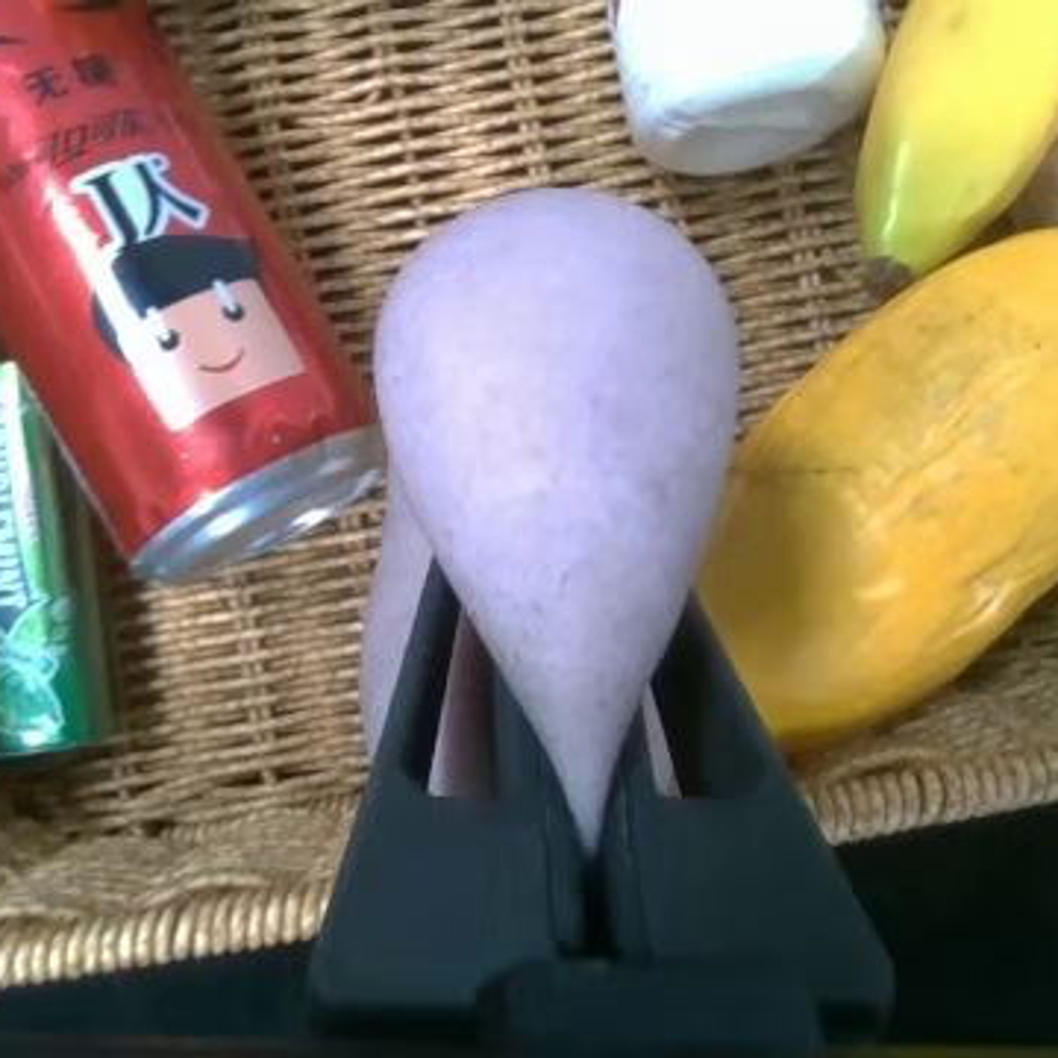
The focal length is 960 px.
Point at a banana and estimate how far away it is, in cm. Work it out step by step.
Pixel: (988, 57)
Edges: (872, 98), (1036, 163)
Span in pixels = √((1036 − 872)² + (163 − 98)²) = 176 px
Actual span ≈ 3.1 cm
Distance = focal length × actual span ÷ span in pixels = 960 × 3.1 ÷ 176 = 16.9 cm
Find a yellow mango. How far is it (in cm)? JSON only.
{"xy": [977, 430], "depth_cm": 14.9}
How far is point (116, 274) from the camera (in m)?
0.165
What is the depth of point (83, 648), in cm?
20.0
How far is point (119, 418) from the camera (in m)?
0.166
